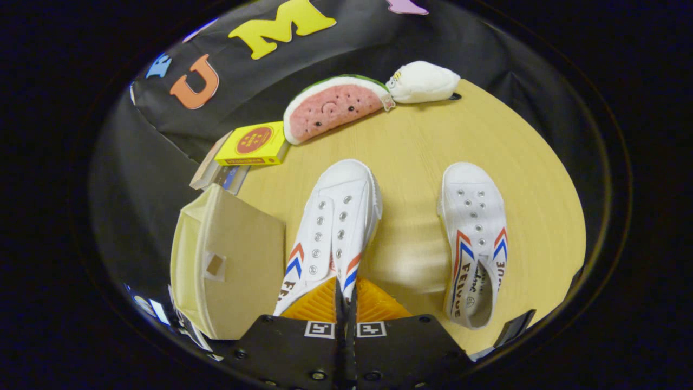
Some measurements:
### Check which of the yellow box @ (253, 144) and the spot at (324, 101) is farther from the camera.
the yellow box @ (253, 144)

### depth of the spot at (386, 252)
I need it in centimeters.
~22.4 cm

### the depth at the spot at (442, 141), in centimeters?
~28.6 cm

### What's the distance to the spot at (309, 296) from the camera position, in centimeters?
~10.2 cm

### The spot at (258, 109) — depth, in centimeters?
~58.1 cm

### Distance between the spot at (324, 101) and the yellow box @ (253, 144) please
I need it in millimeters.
~268 mm

